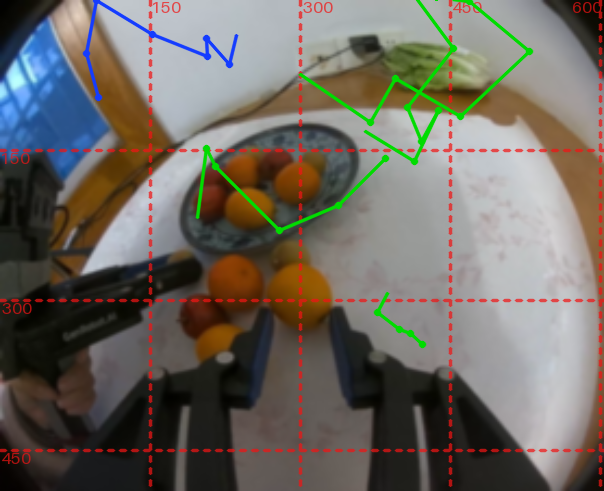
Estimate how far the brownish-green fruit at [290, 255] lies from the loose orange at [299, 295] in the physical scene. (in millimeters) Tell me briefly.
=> Close to 33 millimeters.
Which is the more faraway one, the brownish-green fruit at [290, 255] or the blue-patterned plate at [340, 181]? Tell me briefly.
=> Probably the blue-patterned plate.
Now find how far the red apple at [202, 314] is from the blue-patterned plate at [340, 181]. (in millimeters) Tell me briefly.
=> Around 137 millimeters.
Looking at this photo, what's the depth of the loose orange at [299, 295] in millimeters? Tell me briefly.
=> Close to 114 millimeters.
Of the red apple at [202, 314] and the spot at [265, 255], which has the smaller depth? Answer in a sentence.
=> The nearer one is the red apple at [202, 314].
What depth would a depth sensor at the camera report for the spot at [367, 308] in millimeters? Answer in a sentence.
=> It's 128 millimeters away.
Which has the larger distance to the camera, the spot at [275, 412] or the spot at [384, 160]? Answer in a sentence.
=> The spot at [384, 160] is deeper.
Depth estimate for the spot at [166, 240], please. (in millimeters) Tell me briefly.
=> Roughly 222 millimeters.
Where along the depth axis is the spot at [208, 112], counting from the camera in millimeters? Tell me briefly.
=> Depth: 414 millimeters.
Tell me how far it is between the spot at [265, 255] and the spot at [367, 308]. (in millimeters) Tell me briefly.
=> Roughly 82 millimeters in a straight line.
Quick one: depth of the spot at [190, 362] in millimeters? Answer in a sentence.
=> The camera is 139 millimeters from the spot at [190, 362].
